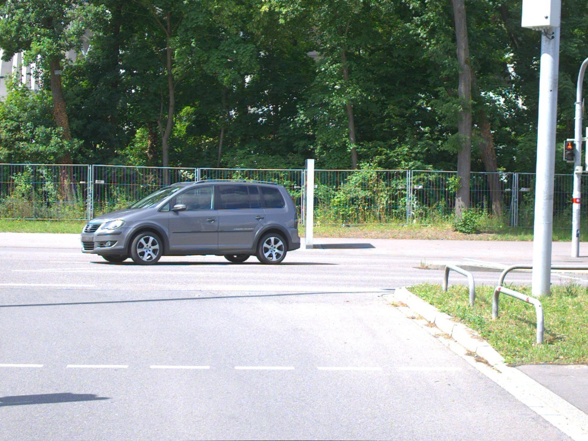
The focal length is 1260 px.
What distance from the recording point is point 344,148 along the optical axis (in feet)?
145

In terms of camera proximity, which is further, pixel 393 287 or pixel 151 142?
pixel 151 142

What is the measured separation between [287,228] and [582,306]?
10958 mm

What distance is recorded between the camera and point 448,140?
43127 mm

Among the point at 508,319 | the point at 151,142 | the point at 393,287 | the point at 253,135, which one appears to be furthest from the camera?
the point at 151,142

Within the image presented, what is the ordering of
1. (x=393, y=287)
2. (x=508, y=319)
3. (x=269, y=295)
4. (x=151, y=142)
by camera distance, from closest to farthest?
(x=508, y=319) < (x=269, y=295) < (x=393, y=287) < (x=151, y=142)

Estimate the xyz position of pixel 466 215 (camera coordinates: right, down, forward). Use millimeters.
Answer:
(5433, -148, 39676)

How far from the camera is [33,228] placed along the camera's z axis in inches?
1530

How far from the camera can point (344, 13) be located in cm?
4305

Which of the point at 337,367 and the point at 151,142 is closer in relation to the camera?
the point at 337,367

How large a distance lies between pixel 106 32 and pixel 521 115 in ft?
49.3

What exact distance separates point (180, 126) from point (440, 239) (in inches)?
464

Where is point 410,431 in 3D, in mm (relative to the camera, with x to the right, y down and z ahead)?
(737, 1331, 7993)

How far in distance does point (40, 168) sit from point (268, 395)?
36695mm

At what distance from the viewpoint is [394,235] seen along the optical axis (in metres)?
38.6

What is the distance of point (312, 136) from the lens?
45256 millimetres

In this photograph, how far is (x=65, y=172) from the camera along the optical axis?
146 ft

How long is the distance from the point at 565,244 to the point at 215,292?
22578 mm

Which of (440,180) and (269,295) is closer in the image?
(269,295)

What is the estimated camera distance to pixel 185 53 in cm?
4976

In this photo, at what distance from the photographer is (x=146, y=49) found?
44725mm

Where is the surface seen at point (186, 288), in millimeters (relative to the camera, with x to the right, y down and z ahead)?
(-1473, 924, 17182)

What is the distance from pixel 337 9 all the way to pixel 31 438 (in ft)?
115
